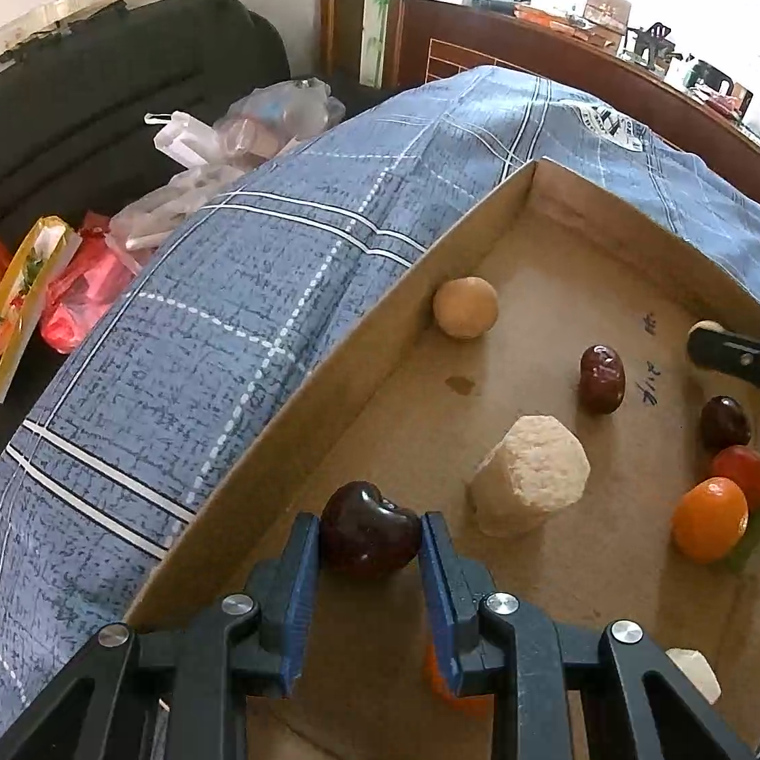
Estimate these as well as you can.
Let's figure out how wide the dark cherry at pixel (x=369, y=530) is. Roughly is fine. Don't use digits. Three centimetres.
